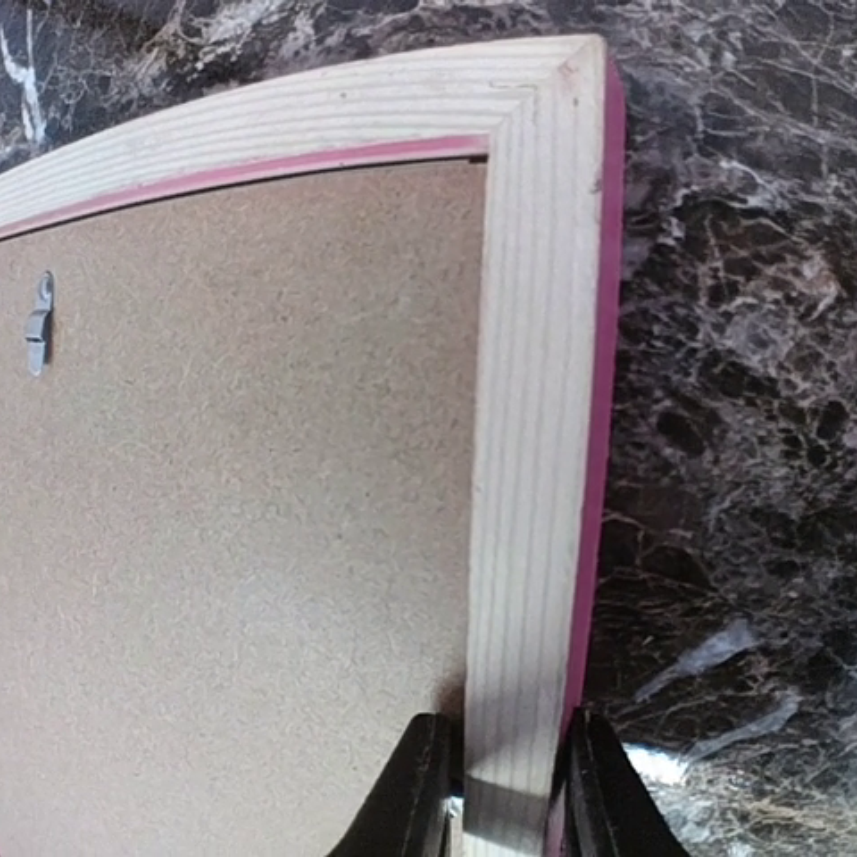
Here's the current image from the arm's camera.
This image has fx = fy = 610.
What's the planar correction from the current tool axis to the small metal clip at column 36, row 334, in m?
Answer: It's 0.115 m to the left and 0.058 m up in the gripper's frame.
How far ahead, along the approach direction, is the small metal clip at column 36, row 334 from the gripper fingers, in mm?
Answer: Something like 53 mm.
